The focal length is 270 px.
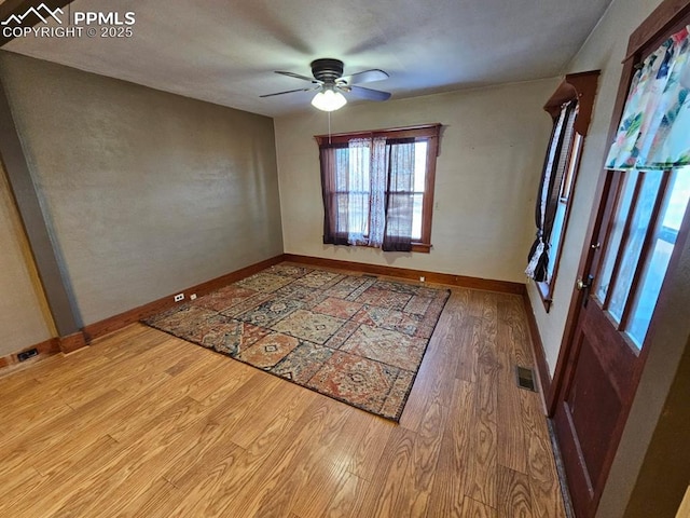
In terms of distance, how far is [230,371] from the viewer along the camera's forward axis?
7.15ft

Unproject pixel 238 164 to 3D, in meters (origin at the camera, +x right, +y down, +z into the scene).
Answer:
(-1.52, -1.35, 3.92)

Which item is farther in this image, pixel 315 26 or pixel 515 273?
pixel 515 273

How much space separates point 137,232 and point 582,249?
375 cm

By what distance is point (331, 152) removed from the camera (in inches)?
161

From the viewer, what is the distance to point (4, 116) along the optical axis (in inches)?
78.0

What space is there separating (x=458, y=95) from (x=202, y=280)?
3.92 metres

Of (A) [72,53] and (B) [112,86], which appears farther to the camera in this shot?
(B) [112,86]

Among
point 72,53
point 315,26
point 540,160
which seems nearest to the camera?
point 315,26

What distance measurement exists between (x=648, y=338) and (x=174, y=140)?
13.0 feet

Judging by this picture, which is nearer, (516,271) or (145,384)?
(145,384)

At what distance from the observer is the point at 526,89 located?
2.92 meters

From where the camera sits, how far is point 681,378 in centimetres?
65

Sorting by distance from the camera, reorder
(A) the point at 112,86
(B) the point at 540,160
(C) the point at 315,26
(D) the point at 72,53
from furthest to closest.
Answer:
(B) the point at 540,160, (A) the point at 112,86, (D) the point at 72,53, (C) the point at 315,26

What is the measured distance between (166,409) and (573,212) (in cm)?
305

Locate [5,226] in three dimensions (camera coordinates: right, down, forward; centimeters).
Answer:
(-260, -25, 210)

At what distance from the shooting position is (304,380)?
2.07m

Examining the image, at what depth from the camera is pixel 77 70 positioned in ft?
7.61

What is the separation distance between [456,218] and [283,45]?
2684 mm

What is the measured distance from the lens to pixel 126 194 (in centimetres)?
275

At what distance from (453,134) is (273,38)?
235cm

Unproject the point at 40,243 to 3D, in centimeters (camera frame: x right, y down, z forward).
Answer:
(-246, -13, 221)

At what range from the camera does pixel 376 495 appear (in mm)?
1315
